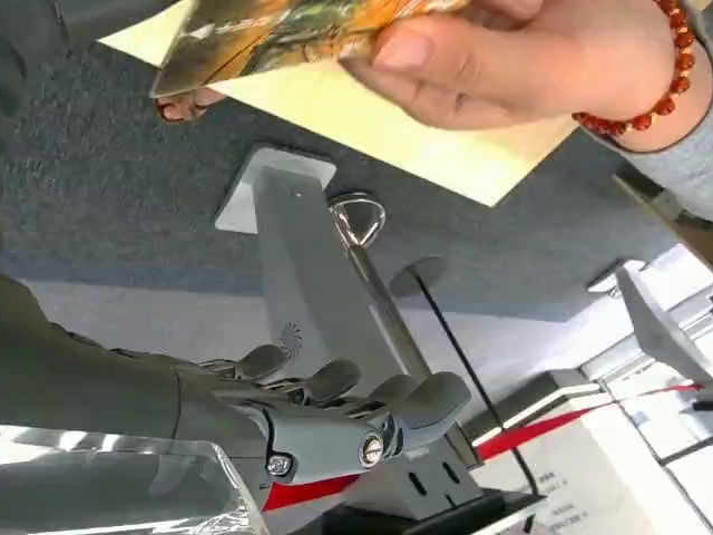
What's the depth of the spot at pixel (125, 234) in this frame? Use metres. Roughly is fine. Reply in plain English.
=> The spot at pixel (125, 234) has a depth from the camera of 1.39 metres.
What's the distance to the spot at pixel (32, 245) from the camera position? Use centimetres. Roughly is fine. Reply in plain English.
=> Looking through the camera, the spot at pixel (32, 245) is about 129 centimetres away.
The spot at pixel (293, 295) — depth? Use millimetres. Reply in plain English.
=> The range from the camera to the spot at pixel (293, 295) is 1181 millimetres.
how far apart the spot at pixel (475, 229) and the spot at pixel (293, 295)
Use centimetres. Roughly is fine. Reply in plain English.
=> Measured point to point, the spot at pixel (475, 229) and the spot at pixel (293, 295) are 131 centimetres apart.
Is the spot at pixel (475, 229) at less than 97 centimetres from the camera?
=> No
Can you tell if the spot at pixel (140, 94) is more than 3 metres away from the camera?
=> No
